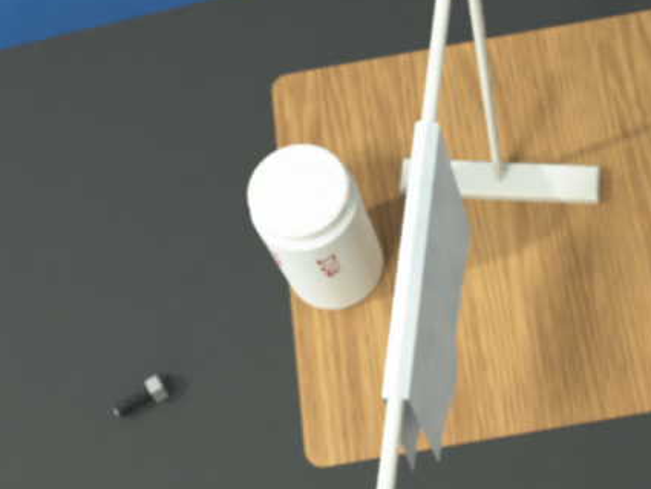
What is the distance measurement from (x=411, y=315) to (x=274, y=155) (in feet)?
1.093

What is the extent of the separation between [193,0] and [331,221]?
690mm

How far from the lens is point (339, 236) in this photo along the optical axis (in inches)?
31.98

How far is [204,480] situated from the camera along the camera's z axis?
88.8 centimetres

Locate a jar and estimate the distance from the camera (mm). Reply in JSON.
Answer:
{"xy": [316, 226], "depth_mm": 794}

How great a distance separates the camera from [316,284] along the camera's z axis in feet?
2.852

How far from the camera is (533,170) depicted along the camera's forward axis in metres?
0.923

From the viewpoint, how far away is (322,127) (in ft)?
3.252

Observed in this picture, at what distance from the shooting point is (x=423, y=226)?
0.527m

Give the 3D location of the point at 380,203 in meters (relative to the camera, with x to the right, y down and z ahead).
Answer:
(0.045, -0.034, 0.952)

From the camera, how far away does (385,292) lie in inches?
36.20

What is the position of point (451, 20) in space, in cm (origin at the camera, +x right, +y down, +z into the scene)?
(10.9, -19.6, 101.0)

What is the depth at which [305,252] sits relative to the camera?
0.814 m
